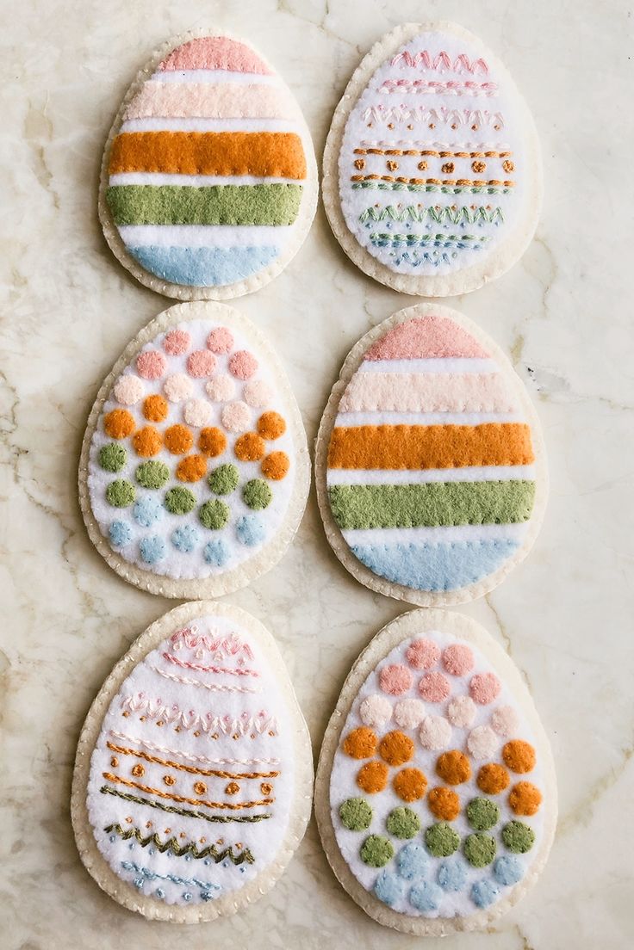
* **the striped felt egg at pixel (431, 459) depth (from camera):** 15.8 in.
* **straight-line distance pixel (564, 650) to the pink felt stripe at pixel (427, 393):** 3.6 in.
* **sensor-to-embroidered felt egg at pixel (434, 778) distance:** 15.6 in.
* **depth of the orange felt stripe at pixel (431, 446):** 15.9 in.
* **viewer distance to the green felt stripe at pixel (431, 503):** 15.8 in.
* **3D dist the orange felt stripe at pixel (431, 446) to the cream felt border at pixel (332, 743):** 3.8 in.
